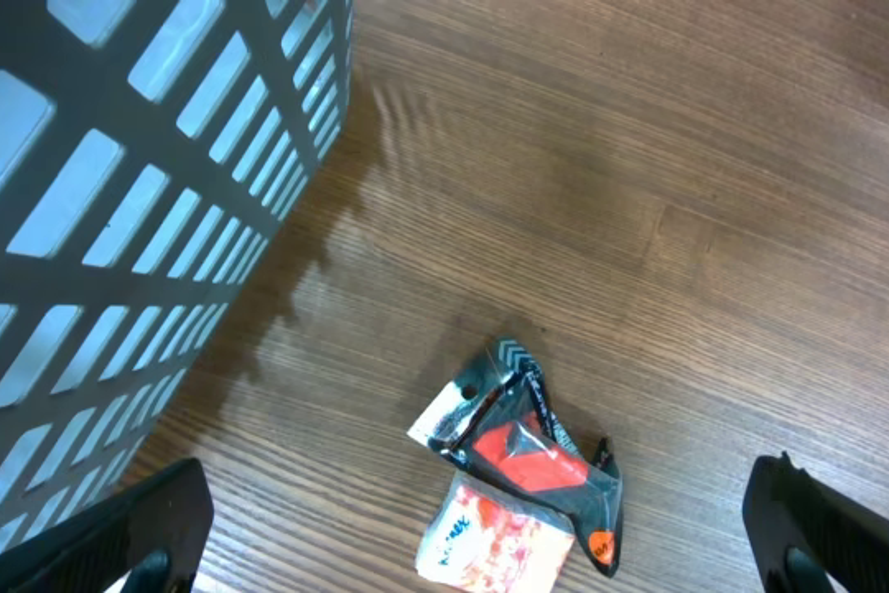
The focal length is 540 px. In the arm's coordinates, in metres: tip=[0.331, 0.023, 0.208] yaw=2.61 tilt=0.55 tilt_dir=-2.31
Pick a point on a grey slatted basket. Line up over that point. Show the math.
Grey slatted basket: at (152, 109)
Where the gripper would land: (430, 383)
Gap right in the image ~ -0.065 m
Gap up in the image ~ 0.072 m
Image right, in the arm's axes = (cos(yaw), sin(yaw)) = (cos(2.61), sin(2.61)) = (-0.862, 0.507)
Image up, in the arm's axes = (-sin(yaw), cos(yaw)) = (-0.507, -0.862)
Move = gap right * image right + gap up * image up = -0.065 * (-0.862, 0.507) + 0.072 * (-0.507, -0.862) = (0.020, -0.095) m
New position = tip + move = (0.331, 0.023) + (0.020, -0.095) = (0.351, -0.072) m
Distance to move = sqrt(0.020**2 + (-0.095)**2) = 0.097 m
Already lined up (within 0.02 m)? 0.097 >= 0.02, so no
